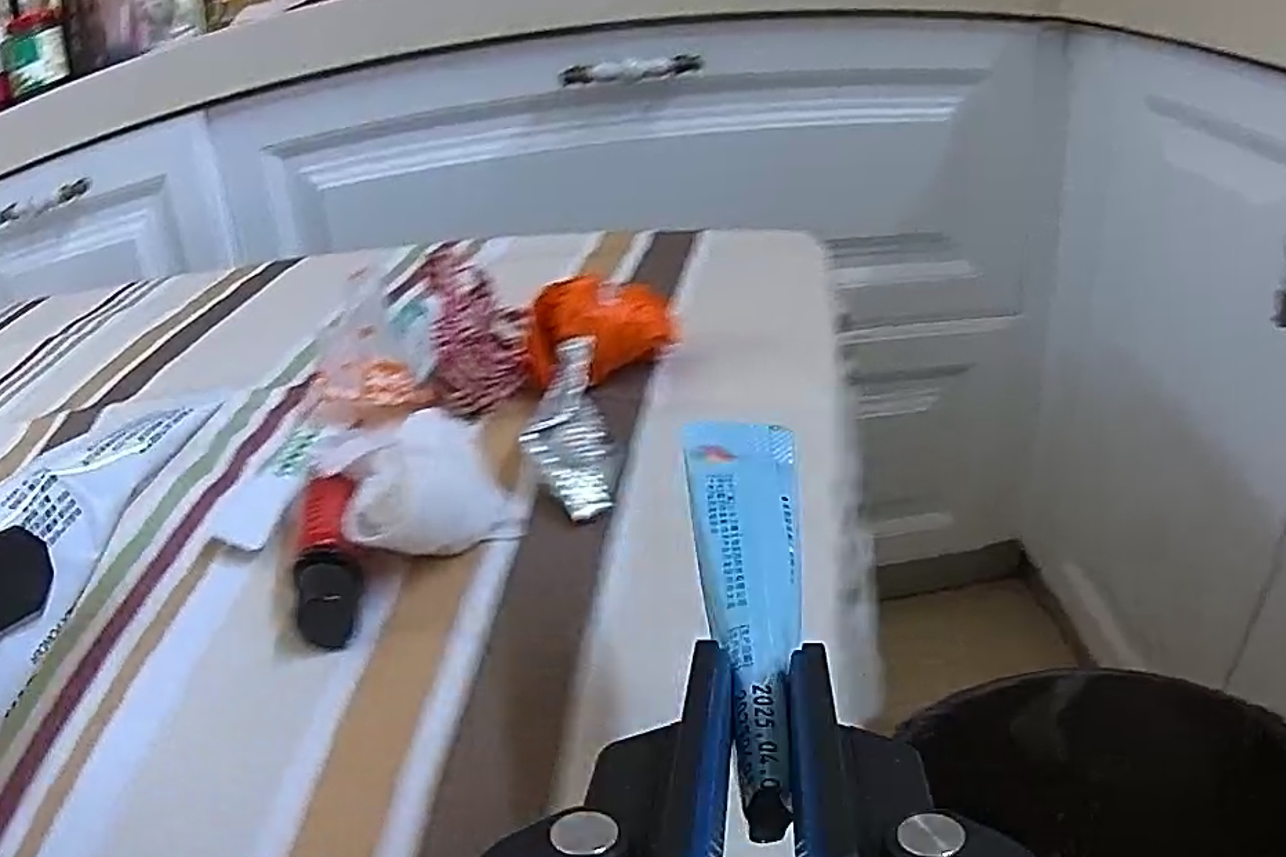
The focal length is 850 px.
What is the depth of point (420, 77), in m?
0.631
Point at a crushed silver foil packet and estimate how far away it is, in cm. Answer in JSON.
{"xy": [571, 450], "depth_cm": 27.0}
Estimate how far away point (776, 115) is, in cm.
71.7
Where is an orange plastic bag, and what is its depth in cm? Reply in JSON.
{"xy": [625, 319], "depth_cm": 32.0}
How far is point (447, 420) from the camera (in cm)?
24.1
